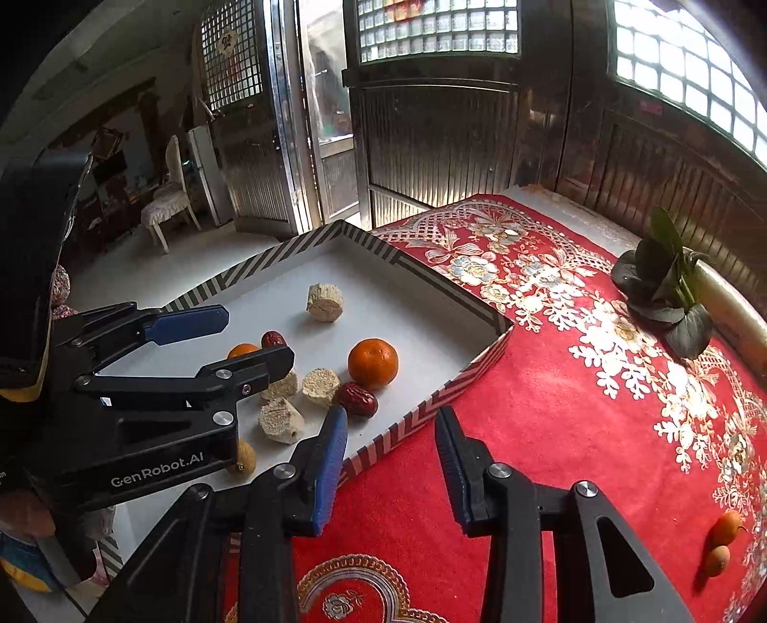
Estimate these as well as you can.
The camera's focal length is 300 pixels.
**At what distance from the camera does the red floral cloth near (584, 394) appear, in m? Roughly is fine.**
It's roughly 0.19 m from the lens.

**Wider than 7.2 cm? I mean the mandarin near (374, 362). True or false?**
False.

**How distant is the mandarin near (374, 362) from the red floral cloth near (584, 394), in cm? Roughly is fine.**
I get 16 cm.

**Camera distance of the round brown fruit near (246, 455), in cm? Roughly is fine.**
15 cm.

